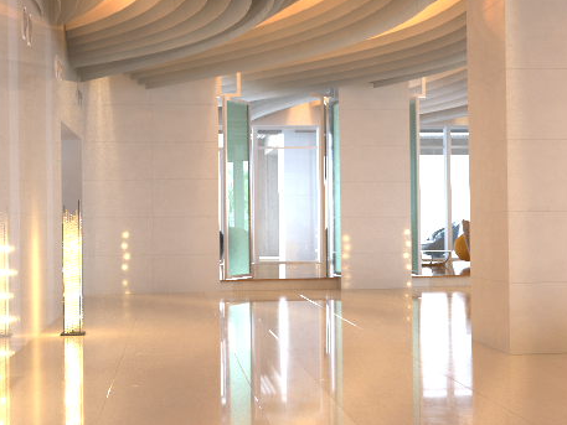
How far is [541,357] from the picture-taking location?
30.5 ft

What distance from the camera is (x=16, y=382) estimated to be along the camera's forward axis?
838cm

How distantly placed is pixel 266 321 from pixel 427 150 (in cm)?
1470

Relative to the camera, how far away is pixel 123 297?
1779 centimetres

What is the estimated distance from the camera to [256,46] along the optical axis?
53.0ft

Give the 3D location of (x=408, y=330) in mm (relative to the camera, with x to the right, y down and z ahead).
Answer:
(1352, 1270, 11816)

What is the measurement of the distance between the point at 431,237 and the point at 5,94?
720 inches

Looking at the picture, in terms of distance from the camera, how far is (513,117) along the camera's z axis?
376 inches

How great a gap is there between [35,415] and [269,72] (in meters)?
13.1

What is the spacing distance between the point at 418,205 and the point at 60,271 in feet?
24.1

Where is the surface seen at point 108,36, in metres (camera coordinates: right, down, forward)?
(-2.38, -2.41, 15.12)

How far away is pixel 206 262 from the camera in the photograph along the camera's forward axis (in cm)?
1911

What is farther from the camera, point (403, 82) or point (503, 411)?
point (403, 82)

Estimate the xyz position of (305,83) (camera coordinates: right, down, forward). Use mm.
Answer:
(395, -2261, 19286)

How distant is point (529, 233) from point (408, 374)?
6.45ft

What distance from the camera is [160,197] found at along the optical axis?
19.0m

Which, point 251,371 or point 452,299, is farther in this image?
point 452,299

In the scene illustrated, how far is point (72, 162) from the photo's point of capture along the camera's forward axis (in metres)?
18.3

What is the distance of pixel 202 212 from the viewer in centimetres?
1911

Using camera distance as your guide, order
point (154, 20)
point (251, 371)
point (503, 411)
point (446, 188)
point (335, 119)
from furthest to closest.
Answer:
point (446, 188) → point (335, 119) → point (154, 20) → point (251, 371) → point (503, 411)

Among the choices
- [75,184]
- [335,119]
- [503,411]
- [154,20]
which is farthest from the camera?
[335,119]

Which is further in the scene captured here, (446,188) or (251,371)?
(446,188)

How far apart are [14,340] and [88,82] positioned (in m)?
9.36
